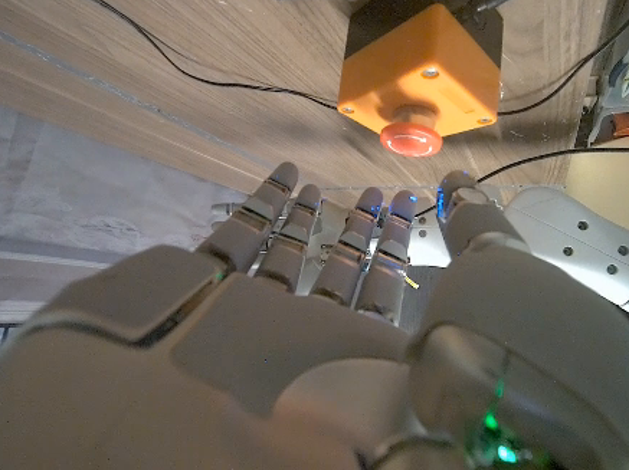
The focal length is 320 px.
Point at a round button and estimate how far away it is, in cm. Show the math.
Pixel: (412, 140)
Opposite edges: (382, 139), (441, 139)
Size in the image = 441 − 382 = 59 px
Actual size ≈ 3.6 cm
Depth = focal length × actual size ÷ size in the image = 320 × 3.6 ÷ 59 = 19.5 cm
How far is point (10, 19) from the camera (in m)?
0.278
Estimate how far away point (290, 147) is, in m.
0.488
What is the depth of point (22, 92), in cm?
42.8
